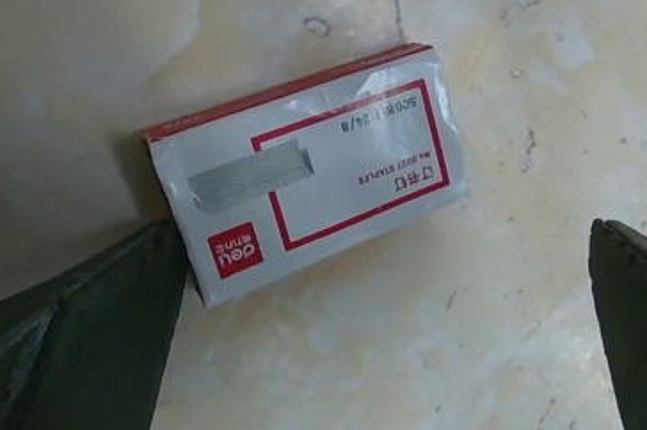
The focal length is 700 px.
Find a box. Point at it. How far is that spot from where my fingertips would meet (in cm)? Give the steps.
Where the fingertips would meet: pixel (386, 239), depth ≈ 14.9 cm
Box: pixel (292, 175), depth ≈ 15.4 cm
Ahead = object depth − fingertip depth = 15.4 − 14.9 = 0.5 cm
Right of the fingertips ≈ -2.1 cm
Down from the fingertips ≈ -1.4 cm
Distance = √(ahead² + right² + down²) = √(0.5² + (-2.1)² + (-1.4)²) = 2.6 cm
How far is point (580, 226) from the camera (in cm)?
20.2
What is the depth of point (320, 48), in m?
0.163
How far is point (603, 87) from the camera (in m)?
0.200
